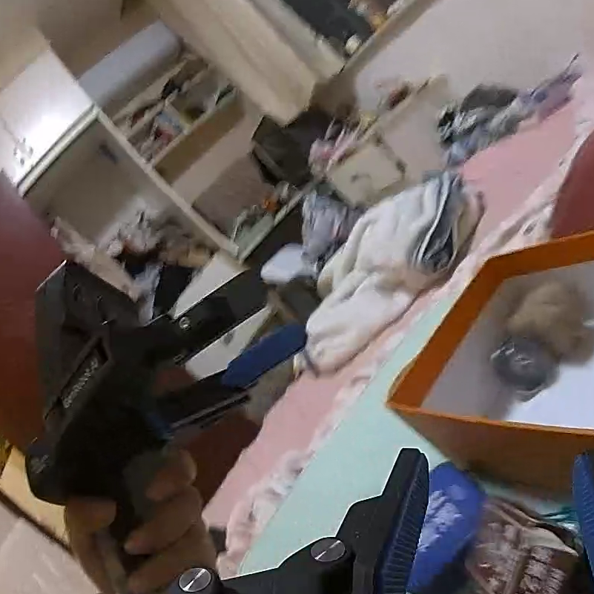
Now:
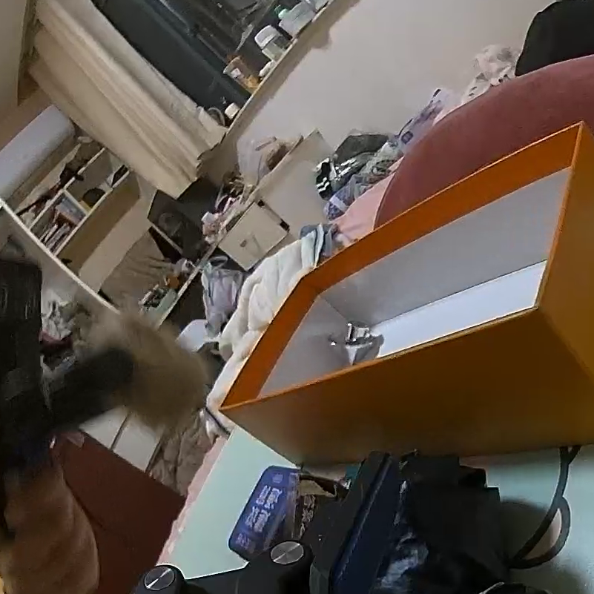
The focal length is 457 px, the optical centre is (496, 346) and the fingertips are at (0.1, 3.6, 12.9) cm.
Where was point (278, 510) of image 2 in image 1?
[458, 530]
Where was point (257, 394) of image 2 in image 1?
[429, 400]
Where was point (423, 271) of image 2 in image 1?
out of view
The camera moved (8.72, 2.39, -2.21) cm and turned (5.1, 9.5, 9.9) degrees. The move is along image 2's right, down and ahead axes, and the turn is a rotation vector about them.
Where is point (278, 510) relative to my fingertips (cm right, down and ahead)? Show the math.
Same point in image 1: (458, 530)
Lens distortion: too large to triangulate
Estimated depth ≈ 22.2 cm
Right of the camera ≈ -12.2 cm
Down from the camera ≈ 9.2 cm
Offset = (right, down, depth) - fingertips = (-12.2, 9.2, 22.2) - (0.1, 3.6, 12.9) = (-12.3, 5.6, 9.3) cm
Between the fingers? no
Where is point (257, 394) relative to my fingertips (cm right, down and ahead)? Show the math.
Same point in image 1: (429, 400)
Lens distortion: too large to triangulate
Estimated depth ≈ 27.3 cm
Right of the camera ≈ -15.9 cm
Down from the camera ≈ 3.2 cm
Offset = (right, down, depth) - fingertips = (-15.9, 3.2, 27.3) - (0.1, 3.6, 12.9) = (-16.0, -0.4, 14.4) cm
Between the fingers? no
